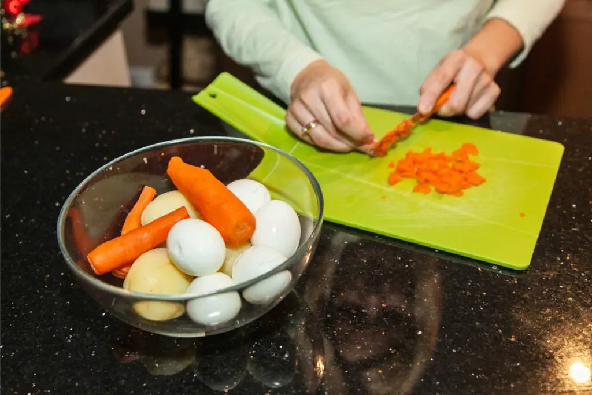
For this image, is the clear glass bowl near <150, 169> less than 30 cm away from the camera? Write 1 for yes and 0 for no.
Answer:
0
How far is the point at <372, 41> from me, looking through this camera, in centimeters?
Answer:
about 105.8 cm
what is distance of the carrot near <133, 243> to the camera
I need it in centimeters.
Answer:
about 70.3 cm
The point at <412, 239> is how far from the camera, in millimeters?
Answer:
about 799 mm
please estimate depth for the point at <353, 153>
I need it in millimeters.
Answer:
about 929 mm
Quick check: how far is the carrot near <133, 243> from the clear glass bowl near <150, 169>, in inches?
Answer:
about 4.8 in
